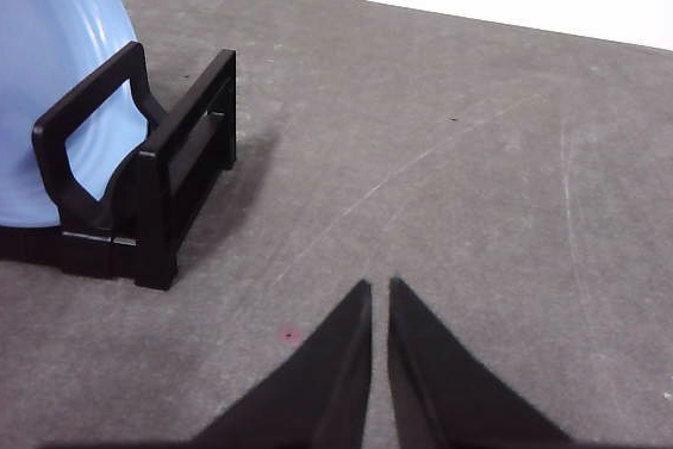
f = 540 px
Question: How much space is there between your fingertips and the blue plate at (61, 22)?
Answer: About 30.0 cm

